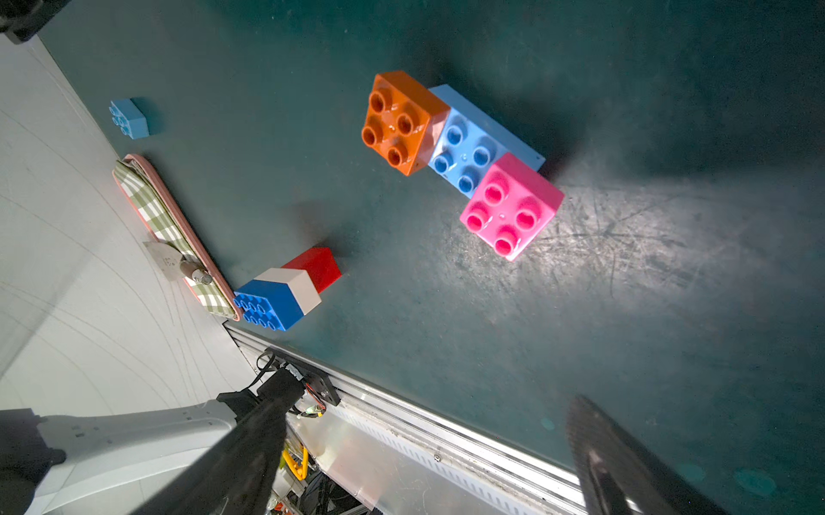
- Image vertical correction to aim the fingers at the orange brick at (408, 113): up
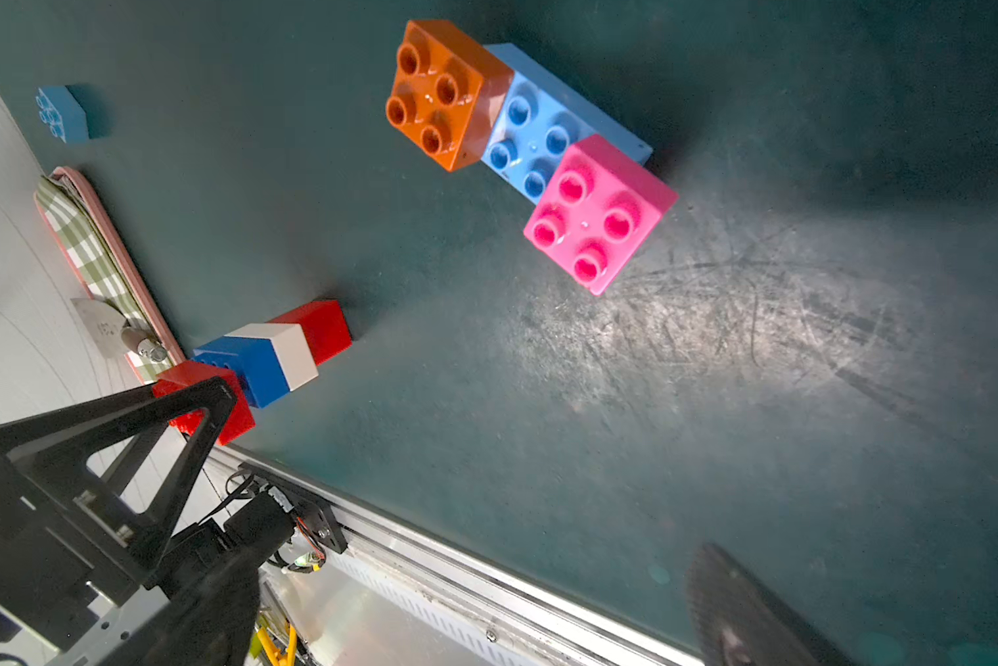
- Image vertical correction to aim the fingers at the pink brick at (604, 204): up
